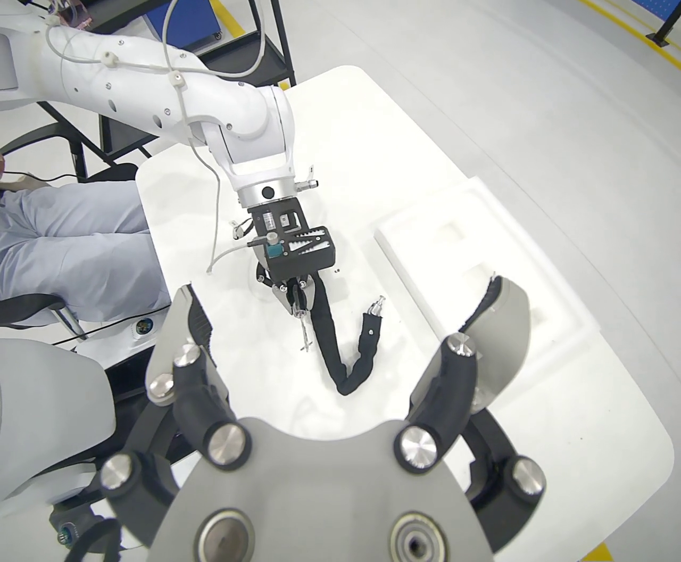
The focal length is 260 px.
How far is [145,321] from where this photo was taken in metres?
0.71

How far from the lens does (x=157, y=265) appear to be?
0.61 m

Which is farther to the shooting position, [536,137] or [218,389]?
[536,137]

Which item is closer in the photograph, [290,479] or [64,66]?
[290,479]

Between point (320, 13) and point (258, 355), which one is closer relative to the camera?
point (258, 355)

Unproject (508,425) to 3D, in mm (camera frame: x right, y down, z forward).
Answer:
(261, 231, 357)

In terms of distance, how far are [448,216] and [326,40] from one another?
1807 mm

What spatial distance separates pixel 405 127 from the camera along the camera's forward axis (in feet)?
1.77

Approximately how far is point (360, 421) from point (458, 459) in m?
0.15

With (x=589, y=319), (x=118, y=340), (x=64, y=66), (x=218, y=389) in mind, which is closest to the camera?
(x=218, y=389)

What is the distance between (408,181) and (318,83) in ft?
1.13

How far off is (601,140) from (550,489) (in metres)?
1.70

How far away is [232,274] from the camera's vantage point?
0.47m

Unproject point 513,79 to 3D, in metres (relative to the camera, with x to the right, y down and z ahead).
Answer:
(1.043, -1.087, 1.366)

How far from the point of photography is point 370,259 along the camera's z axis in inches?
18.02

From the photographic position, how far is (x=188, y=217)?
1.692 ft

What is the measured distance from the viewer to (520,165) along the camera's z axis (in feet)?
3.87

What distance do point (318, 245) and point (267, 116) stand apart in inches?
5.98

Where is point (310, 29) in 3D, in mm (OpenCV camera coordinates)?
(-141, -1600, 1624)

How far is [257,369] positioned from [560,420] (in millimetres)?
472

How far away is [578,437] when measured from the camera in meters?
0.34

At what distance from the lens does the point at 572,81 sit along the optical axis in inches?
52.51

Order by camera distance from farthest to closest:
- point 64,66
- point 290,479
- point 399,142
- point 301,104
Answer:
point 301,104, point 399,142, point 64,66, point 290,479
